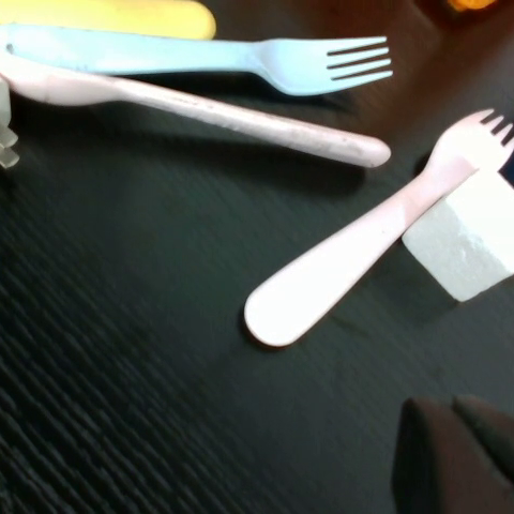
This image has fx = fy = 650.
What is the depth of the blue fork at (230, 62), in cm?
27.7
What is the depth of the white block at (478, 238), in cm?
21.7
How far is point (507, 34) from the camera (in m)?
0.316
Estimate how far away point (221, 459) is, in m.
0.203
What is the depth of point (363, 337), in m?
0.231
